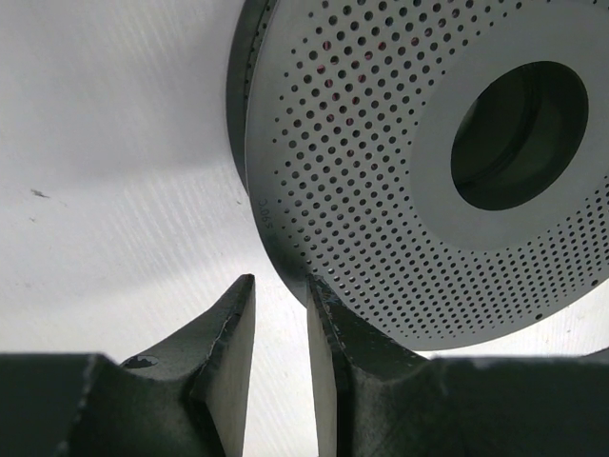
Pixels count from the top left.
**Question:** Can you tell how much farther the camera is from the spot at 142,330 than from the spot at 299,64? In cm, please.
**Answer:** roughly 10.3cm

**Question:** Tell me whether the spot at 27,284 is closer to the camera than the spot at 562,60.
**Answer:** nope

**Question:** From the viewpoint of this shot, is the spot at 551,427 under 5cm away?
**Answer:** yep

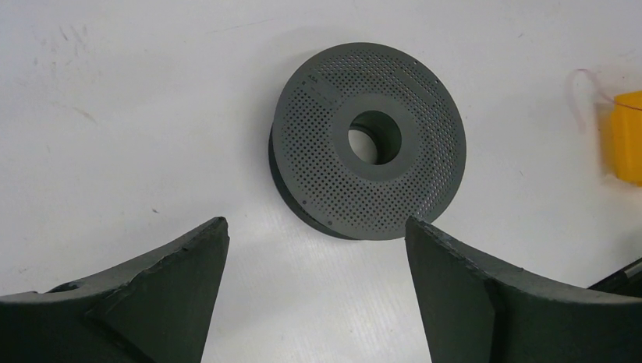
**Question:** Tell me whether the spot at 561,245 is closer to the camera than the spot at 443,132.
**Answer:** nope

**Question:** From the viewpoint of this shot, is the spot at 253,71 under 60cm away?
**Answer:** yep

